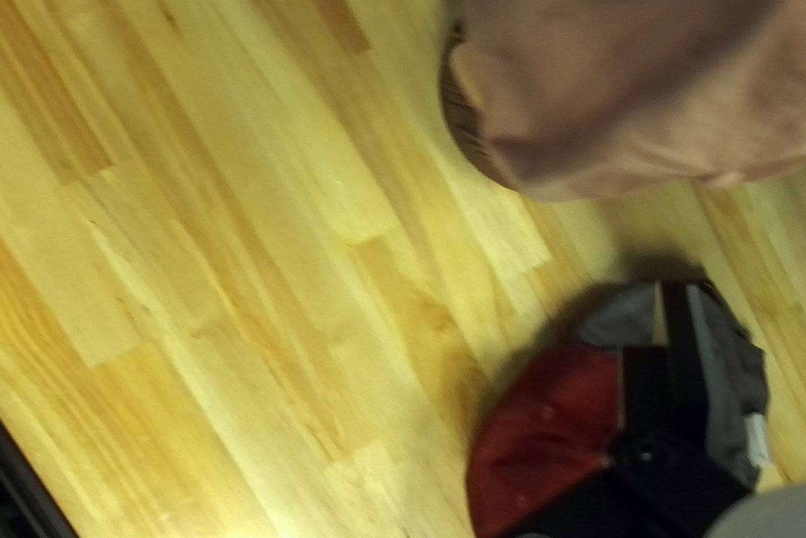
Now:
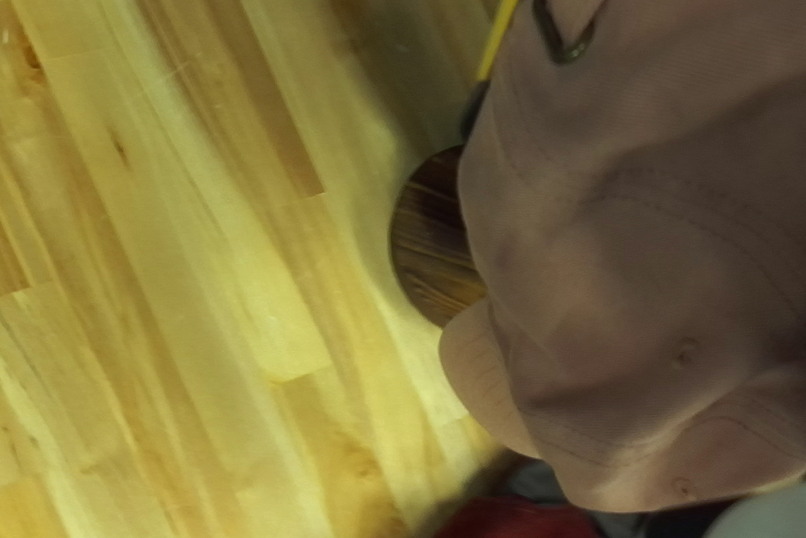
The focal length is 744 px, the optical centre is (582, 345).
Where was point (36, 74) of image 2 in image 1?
out of view
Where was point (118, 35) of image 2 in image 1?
out of view
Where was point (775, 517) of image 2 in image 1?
on the gripper
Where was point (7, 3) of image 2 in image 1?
out of view
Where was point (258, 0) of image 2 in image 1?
out of view
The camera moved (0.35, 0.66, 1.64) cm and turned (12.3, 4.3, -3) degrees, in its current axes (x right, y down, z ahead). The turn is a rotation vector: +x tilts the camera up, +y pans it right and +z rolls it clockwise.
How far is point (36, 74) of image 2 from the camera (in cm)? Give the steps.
In image 1: out of view, so can't triangulate
Estimated depth ≈ 48.4 cm
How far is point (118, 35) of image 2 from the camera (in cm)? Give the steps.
In image 1: out of view, so can't triangulate
Estimated depth ≈ 50.9 cm
